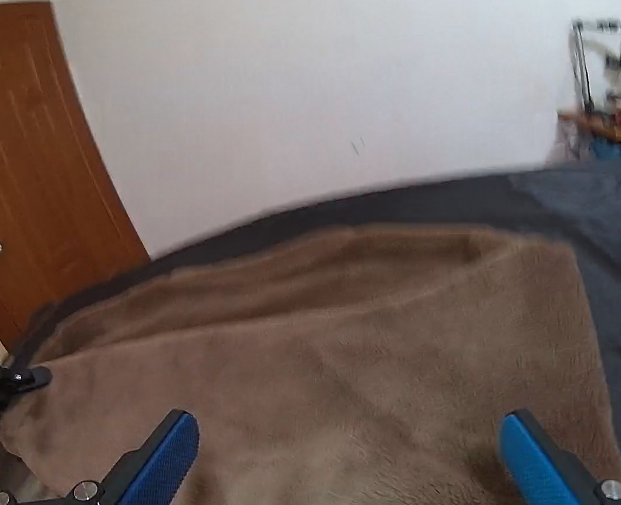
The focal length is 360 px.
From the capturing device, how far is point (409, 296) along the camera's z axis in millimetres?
195

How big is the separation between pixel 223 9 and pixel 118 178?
948mm

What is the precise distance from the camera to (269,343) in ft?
0.66

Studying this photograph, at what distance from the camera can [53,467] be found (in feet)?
0.56

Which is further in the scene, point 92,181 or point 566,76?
point 92,181

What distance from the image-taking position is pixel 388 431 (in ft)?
0.42

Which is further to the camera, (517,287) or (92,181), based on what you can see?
(92,181)

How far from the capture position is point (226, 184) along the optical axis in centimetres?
158.1

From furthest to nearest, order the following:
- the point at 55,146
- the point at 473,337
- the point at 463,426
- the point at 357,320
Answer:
the point at 55,146 > the point at 357,320 > the point at 473,337 > the point at 463,426

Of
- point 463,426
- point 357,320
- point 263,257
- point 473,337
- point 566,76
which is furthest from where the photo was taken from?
point 566,76

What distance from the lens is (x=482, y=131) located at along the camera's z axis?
131.9 cm

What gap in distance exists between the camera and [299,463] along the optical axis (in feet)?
0.42

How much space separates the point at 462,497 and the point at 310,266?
20.4 centimetres

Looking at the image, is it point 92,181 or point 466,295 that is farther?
point 92,181

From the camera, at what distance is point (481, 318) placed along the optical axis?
16.3cm

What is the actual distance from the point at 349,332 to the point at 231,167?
57.87 inches

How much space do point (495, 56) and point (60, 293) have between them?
2025 millimetres

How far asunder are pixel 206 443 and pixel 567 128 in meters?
1.63

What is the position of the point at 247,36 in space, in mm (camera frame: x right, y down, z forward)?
(-272, -889, 1291)

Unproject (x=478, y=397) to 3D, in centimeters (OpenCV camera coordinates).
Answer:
(6.8, 5.7, 12.7)

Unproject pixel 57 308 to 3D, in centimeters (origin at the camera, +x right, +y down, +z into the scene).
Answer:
(-47.7, 8.3, 55.7)

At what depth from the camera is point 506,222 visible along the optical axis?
282 millimetres

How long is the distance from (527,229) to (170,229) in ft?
5.58
